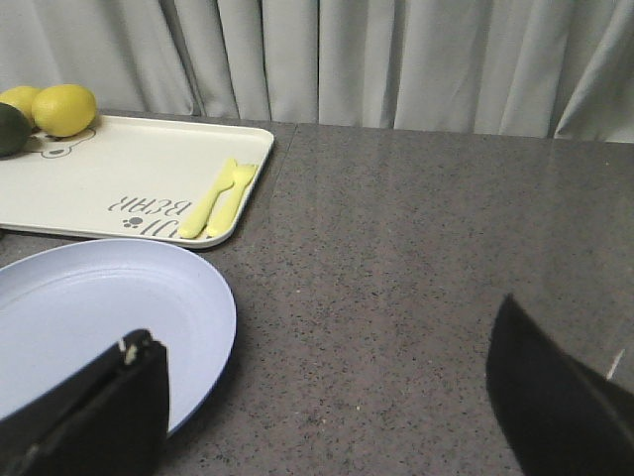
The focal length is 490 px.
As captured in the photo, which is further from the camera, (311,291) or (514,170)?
(514,170)

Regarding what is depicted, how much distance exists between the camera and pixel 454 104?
69.3 centimetres

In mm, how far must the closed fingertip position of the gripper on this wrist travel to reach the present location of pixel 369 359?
270

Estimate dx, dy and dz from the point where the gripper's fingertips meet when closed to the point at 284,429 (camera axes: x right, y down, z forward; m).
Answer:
(-0.022, 0.103, 0.210)

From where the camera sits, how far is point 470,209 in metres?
0.547

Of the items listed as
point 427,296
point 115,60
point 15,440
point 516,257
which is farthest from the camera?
point 115,60

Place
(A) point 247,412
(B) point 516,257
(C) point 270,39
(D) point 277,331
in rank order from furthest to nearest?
(C) point 270,39
(B) point 516,257
(D) point 277,331
(A) point 247,412

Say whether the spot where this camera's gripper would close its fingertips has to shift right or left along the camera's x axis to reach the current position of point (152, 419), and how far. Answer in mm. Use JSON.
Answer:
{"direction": "left", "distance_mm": 38}

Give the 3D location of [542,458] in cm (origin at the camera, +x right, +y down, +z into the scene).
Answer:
(4.2, 4.3, 9.1)

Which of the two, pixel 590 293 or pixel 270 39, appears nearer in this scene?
pixel 590 293

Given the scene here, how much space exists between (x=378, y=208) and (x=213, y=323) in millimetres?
243

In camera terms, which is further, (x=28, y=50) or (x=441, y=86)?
(x=28, y=50)

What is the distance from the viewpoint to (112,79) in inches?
28.90

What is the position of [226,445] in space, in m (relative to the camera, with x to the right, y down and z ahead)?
(-0.056, 0.141, 0.316)

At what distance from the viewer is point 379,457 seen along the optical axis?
0.312m

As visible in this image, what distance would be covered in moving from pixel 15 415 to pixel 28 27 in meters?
0.791

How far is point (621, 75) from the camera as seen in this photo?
25.90 inches

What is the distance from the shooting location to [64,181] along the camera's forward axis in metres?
0.573

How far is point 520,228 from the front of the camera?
1.708ft

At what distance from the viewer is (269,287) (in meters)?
0.439

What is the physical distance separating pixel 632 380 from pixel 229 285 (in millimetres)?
328

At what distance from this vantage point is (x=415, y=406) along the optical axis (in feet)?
1.124

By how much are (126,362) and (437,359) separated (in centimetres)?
31.9

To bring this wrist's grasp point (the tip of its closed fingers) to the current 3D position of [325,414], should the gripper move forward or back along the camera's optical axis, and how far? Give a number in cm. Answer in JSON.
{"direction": "forward", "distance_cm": 22.0}

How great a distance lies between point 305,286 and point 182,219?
163 mm

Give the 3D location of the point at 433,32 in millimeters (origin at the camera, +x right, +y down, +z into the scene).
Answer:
(155, -251, 636)

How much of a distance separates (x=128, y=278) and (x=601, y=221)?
0.490m
